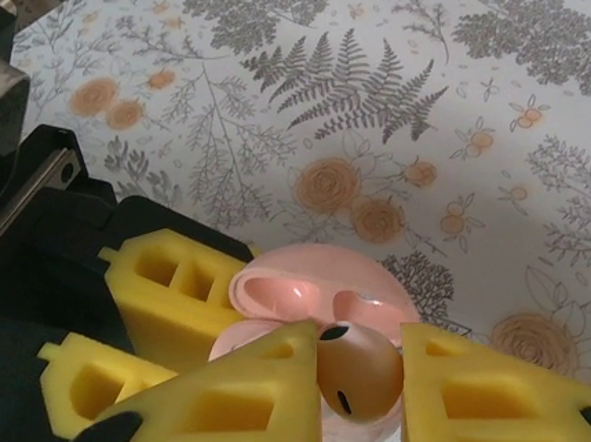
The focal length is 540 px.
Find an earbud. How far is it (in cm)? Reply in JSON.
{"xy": [358, 362], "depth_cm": 8.3}
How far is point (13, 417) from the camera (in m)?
0.106
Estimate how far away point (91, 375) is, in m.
0.117
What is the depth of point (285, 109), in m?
0.376
